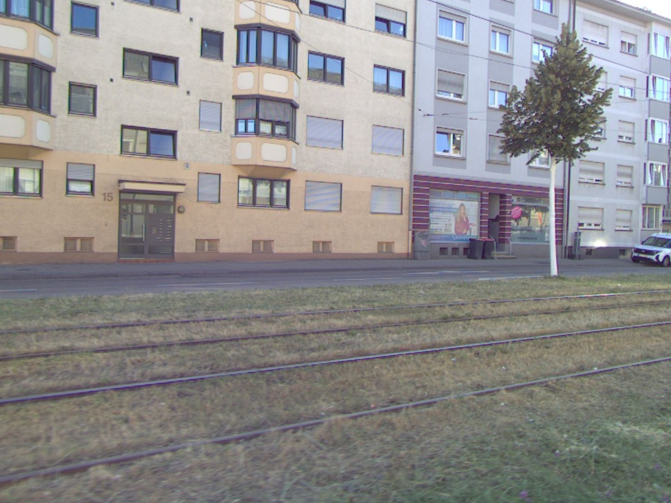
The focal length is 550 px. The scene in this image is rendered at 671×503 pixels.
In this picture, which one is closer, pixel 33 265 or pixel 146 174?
pixel 33 265

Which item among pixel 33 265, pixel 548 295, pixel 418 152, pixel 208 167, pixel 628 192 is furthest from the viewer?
pixel 628 192

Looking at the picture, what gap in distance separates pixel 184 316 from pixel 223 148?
48.7 ft

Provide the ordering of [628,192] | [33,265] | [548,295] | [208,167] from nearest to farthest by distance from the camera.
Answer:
1. [548,295]
2. [33,265]
3. [208,167]
4. [628,192]

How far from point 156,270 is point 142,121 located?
6476 mm

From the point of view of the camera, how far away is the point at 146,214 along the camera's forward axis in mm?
20266

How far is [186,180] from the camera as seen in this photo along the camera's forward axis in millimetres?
20961

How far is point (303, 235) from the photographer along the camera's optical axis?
24.2 meters

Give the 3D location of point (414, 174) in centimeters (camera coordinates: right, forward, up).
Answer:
(386, 2762, 368)

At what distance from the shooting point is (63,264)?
16.5 metres

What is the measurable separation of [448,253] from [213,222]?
1299 centimetres

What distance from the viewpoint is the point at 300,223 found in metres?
24.0

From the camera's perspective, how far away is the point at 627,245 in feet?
114

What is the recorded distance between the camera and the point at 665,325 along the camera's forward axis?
30.7ft

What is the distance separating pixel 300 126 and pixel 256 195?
3940 mm

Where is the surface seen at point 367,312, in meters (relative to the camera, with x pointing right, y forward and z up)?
(0.52, 9.32, -0.98)

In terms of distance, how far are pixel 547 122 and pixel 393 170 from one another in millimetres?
10048

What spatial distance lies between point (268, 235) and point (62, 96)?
9587mm

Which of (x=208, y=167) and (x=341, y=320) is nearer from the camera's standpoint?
(x=341, y=320)

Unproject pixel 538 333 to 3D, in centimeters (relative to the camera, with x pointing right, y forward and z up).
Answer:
(274, 787, -107)

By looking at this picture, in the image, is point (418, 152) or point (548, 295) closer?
point (548, 295)

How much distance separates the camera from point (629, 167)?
37.9 m

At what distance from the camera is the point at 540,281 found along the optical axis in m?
15.7
